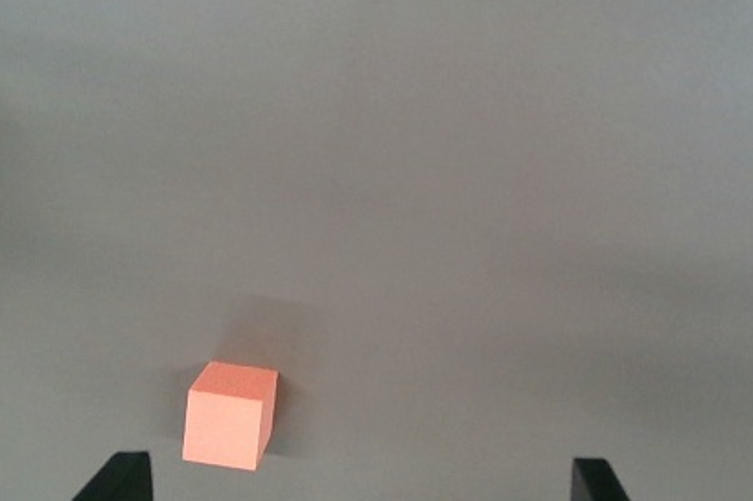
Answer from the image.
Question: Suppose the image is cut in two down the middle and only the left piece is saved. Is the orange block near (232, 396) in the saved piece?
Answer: Yes

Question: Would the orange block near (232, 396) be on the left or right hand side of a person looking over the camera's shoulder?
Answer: Left

